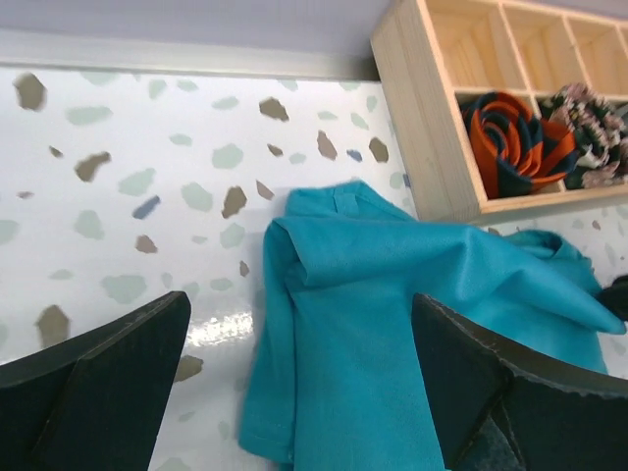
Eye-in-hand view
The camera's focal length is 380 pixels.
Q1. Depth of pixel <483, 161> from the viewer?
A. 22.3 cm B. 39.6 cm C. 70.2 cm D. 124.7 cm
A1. A

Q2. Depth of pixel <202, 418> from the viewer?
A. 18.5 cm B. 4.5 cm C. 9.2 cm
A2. A

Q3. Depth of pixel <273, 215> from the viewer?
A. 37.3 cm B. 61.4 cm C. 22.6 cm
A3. C

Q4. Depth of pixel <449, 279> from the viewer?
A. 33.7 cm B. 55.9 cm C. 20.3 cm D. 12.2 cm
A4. C

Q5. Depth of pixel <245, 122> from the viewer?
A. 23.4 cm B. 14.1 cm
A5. A

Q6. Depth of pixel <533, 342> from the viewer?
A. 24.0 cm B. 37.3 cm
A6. A

